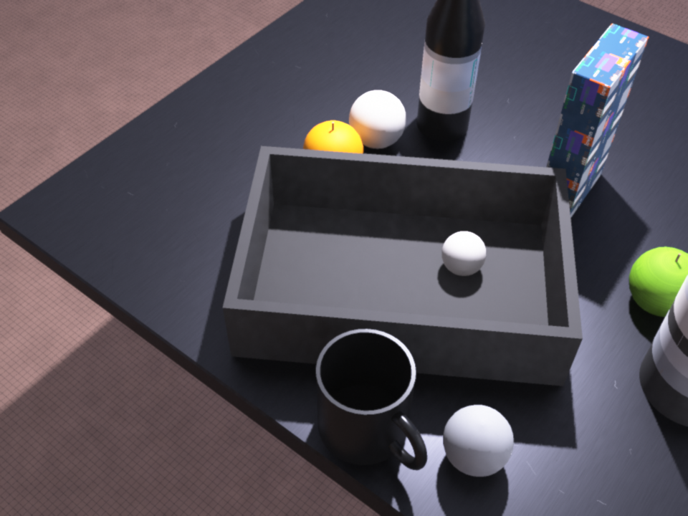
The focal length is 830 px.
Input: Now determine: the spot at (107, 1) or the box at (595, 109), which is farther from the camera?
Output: The spot at (107, 1).
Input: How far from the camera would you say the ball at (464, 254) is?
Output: 78.7 centimeters.
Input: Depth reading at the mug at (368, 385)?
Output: 73.7 centimeters.
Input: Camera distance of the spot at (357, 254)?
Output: 83.4 centimeters.
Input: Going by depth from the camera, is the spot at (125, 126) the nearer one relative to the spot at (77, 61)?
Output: Yes.
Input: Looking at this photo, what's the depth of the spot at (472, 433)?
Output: 65.2 centimeters.
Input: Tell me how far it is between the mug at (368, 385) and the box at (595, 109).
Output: 32.2 centimeters.
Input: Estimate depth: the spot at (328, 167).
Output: 82.8 centimeters.
